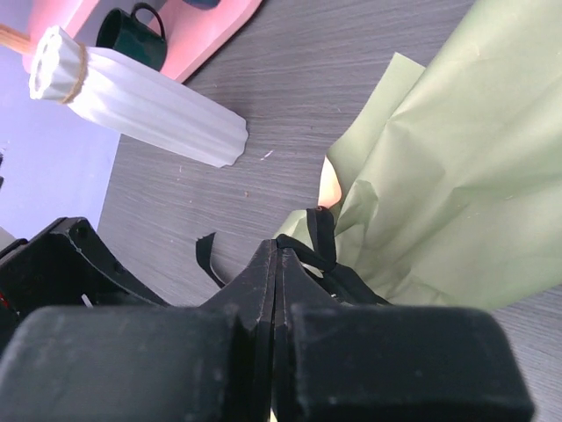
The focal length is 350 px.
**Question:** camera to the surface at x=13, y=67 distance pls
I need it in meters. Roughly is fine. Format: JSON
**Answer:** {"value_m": 0.62}

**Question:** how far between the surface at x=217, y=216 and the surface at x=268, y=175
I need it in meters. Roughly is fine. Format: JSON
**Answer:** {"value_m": 0.10}

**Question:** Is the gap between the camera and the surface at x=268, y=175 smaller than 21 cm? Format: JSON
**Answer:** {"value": false}

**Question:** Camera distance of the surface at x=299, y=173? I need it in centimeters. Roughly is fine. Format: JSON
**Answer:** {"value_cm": 41}

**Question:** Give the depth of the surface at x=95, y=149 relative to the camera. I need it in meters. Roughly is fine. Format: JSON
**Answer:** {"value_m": 0.75}

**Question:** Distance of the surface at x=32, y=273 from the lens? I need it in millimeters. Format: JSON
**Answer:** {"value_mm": 189}

